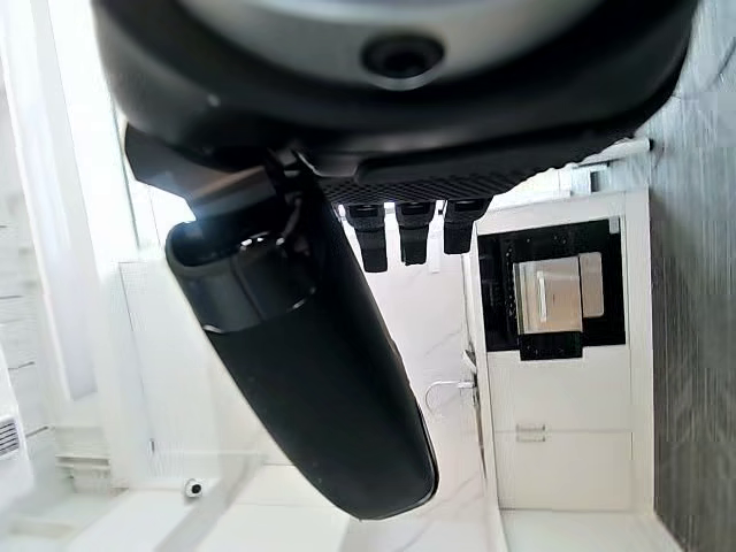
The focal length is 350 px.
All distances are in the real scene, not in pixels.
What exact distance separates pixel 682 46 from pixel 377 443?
0.264ft

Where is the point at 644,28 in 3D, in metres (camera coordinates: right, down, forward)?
(0.034, -0.032, 0.041)

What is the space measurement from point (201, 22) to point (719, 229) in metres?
1.610

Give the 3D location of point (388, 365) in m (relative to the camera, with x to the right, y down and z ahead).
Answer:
(0.004, 0.016, 0.071)

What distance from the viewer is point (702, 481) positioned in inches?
49.25

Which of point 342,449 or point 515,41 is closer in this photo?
point 515,41

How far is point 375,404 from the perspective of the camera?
6.8cm

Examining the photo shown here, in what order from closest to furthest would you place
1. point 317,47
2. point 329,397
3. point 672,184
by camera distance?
point 317,47, point 329,397, point 672,184

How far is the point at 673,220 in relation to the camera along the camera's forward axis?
136.2 cm

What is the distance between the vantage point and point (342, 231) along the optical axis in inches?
2.72

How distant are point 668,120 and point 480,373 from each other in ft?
4.180

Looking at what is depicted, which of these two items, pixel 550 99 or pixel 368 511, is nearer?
pixel 550 99

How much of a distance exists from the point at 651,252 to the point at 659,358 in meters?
0.458

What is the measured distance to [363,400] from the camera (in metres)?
0.067

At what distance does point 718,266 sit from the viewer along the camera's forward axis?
3.736 ft

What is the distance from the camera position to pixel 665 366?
145.7 centimetres

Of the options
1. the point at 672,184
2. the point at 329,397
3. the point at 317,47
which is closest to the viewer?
the point at 317,47

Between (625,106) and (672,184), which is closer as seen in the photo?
(625,106)

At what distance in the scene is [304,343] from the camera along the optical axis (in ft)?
0.206

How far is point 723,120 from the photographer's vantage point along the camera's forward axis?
3.526 feet

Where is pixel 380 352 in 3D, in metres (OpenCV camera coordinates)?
(0.003, 0.013, 0.070)

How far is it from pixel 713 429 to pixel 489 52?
1.730 m

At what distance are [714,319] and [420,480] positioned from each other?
1.590 metres
